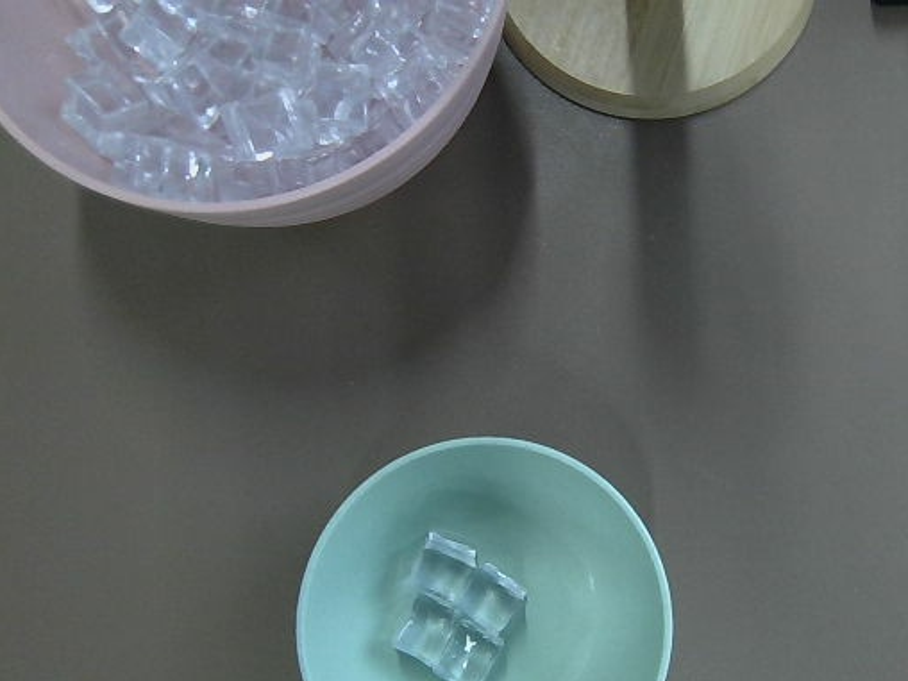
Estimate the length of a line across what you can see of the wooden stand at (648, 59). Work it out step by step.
True span ~ 11.6 cm
Edge pixels: (521, 59), (781, 59)
Span in pixels = 781 - 521 = 260 px
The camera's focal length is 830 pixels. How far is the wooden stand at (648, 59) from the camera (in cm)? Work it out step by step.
Depth = focal length * true span / span in pixels = 830 * 11.6 / 260 = 37.0 cm
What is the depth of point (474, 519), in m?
0.35
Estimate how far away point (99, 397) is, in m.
0.36
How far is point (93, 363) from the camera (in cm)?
36.6
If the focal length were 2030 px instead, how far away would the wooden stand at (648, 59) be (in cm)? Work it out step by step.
Depth = focal length * true span / span in pixels = 2030 * 11.6 / 260 = 90.6 cm
